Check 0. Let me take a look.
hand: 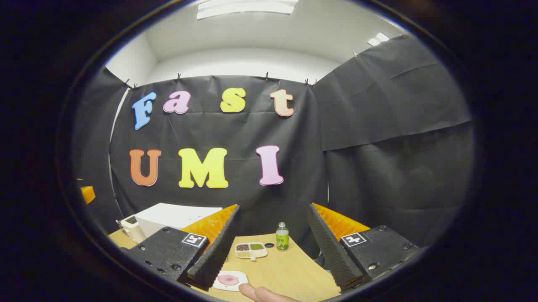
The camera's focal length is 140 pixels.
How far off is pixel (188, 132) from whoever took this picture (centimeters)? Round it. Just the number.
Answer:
86
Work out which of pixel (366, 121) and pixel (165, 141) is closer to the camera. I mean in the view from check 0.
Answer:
pixel (366, 121)
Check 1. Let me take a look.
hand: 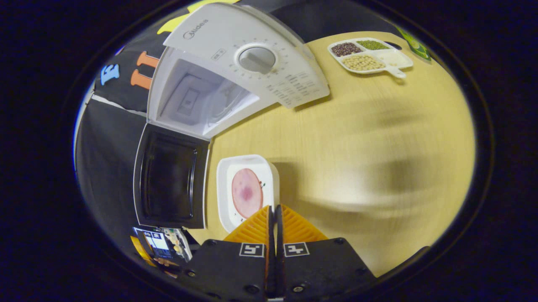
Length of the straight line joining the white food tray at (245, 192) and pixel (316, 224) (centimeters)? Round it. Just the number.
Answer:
13
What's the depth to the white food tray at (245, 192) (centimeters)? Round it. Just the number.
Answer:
21
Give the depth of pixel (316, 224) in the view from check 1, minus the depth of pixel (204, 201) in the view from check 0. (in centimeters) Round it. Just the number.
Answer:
-63
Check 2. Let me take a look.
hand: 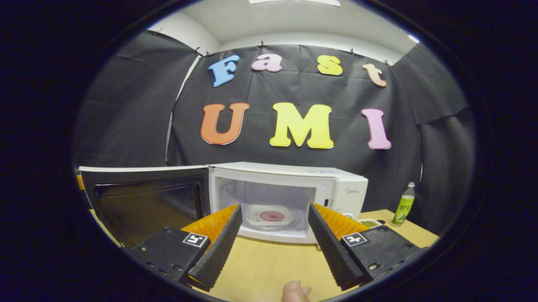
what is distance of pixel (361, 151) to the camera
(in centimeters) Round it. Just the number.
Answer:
63
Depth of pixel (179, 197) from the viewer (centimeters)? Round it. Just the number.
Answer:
24
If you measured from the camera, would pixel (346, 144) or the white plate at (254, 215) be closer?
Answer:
white plate at (254, 215)
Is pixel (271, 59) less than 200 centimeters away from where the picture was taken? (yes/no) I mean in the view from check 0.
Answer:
Yes.
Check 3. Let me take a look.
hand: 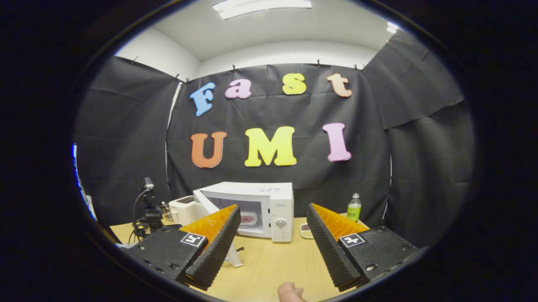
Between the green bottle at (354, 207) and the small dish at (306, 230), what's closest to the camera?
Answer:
green bottle
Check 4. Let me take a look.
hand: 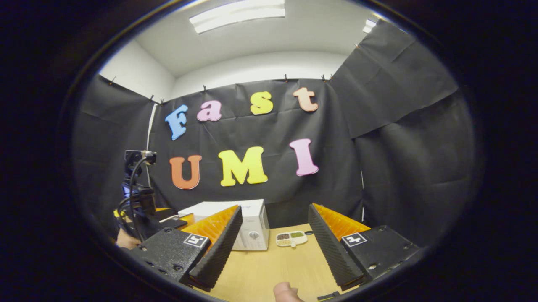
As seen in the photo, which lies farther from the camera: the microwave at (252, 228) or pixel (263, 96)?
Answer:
pixel (263, 96)
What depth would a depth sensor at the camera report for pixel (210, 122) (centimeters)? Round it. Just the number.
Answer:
107
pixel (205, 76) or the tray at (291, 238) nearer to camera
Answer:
tray at (291, 238)
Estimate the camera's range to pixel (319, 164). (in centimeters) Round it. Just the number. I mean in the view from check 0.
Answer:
94
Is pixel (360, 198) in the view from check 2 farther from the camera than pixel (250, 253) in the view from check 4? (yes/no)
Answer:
No.
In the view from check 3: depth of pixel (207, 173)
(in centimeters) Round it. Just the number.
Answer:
95
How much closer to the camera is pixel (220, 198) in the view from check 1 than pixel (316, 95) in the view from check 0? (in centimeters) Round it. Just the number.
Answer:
80
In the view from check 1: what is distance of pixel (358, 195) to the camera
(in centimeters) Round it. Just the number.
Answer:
14
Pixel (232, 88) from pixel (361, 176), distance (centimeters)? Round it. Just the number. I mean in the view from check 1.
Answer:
38
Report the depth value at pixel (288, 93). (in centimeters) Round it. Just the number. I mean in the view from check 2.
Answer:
78
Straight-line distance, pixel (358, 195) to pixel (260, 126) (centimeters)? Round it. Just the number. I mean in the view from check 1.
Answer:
25
